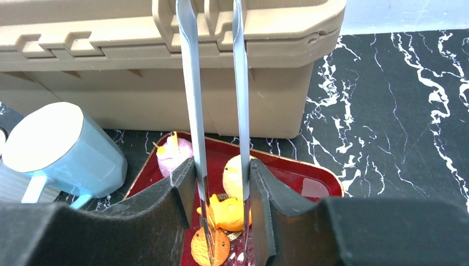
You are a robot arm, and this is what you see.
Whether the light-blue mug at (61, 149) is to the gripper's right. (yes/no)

no

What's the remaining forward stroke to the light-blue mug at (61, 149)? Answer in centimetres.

5.4

